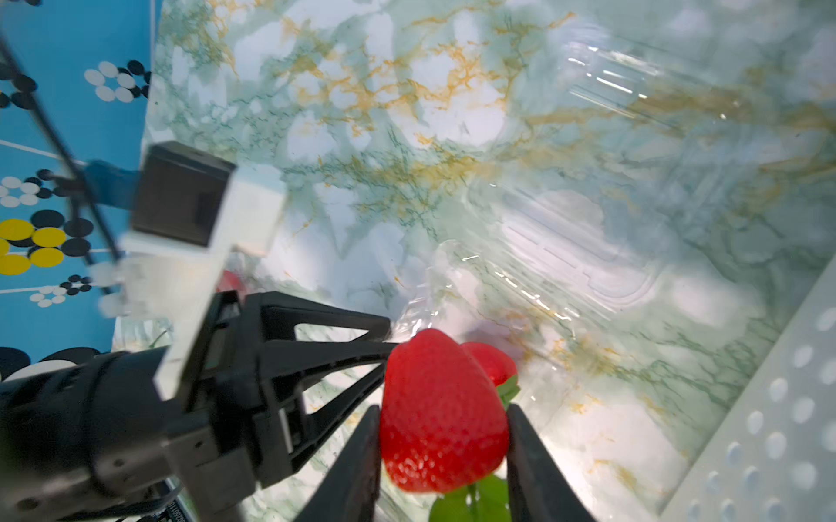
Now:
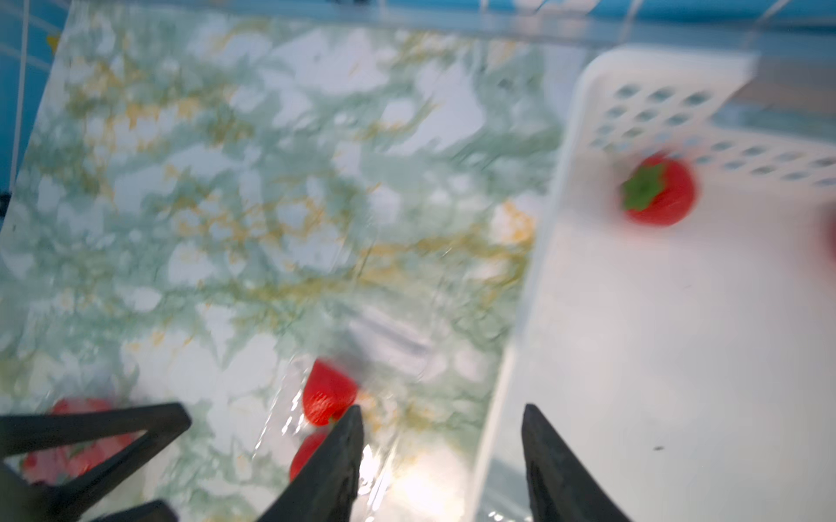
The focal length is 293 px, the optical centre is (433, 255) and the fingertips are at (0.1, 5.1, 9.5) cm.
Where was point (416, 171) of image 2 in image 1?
out of view
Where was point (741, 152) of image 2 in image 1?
out of view
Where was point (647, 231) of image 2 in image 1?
out of view
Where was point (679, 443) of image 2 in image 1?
out of view
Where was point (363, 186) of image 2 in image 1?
[544, 18]
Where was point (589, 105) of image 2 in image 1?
out of view
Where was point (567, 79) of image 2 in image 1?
out of view
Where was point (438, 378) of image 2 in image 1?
[637, 309]
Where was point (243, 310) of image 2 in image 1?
[366, 194]
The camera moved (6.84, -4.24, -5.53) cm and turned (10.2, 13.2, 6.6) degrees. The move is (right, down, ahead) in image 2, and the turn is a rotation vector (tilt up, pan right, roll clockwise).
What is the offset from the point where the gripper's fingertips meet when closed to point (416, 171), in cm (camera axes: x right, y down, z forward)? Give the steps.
In image 1: out of view, so can't triangulate
Depth by eye ~ 23.9 cm
Right of the camera ~ -1.4 cm
Down from the camera ~ -6.5 cm
From the fingertips = (right, down, depth) - fingertips = (-1.4, -6.5, 23.9) - (0.1, 5.1, 9.5) = (-1.5, -11.6, 14.4) cm
Is that point where the fingertips would close? no
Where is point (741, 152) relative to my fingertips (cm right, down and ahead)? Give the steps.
In image 1: out of view, so can't triangulate
Depth by eye ~ 16.0 cm
Right of the camera ~ 16.9 cm
Down from the camera ~ -5.3 cm
From the fingertips = (right, down, depth) - fingertips = (16.9, -5.3, 16.0) - (0.1, 5.1, 9.5) = (16.8, -10.4, 6.5) cm
Is that point where the fingertips would close? no
